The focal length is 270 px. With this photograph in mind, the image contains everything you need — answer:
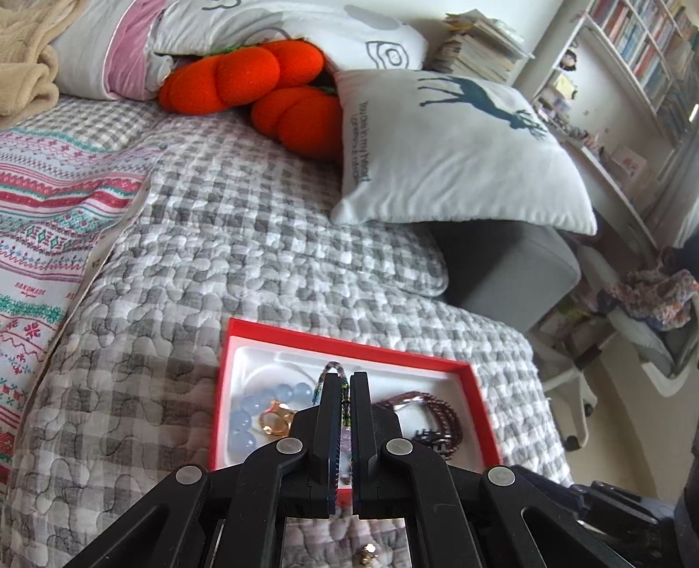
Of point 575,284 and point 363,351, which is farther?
point 575,284

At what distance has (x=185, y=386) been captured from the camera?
0.188m

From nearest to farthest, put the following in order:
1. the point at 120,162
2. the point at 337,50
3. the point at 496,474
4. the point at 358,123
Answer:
1. the point at 496,474
2. the point at 120,162
3. the point at 358,123
4. the point at 337,50

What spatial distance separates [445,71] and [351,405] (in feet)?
3.040

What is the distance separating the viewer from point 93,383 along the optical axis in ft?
0.503

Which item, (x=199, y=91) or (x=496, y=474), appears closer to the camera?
(x=496, y=474)

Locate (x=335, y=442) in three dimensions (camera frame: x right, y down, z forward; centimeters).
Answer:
(-0.4, 4.0, 8.1)

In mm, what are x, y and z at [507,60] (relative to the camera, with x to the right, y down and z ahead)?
(444, -661, 652)

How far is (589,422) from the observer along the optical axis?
3.439 ft

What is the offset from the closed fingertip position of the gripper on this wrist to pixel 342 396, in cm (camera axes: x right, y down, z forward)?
(-0.3, 0.2, -1.8)

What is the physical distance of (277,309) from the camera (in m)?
0.269

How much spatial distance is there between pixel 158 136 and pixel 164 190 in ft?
0.635

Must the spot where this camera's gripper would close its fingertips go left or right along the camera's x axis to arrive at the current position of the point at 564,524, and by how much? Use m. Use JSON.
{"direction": "right", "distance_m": 0.046}

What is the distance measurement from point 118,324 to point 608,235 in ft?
5.508

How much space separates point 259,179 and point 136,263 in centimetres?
25.3

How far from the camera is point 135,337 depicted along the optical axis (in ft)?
0.625

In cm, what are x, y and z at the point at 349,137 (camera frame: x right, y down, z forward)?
(-0.2, -23.3, 44.1)

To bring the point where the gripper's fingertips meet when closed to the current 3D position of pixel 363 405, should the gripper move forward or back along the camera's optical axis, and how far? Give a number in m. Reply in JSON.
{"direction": "back", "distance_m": 0.033}

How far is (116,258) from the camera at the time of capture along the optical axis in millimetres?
235

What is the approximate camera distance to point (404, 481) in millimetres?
70

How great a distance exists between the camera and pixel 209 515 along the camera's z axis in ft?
0.198

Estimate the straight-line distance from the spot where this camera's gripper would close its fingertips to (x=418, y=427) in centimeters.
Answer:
10.3

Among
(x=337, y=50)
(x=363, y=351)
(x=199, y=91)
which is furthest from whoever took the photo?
(x=337, y=50)

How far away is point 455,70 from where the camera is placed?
0.681 meters

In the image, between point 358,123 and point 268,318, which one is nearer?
point 268,318

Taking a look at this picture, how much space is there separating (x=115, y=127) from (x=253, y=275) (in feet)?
1.610

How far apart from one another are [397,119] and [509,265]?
257mm
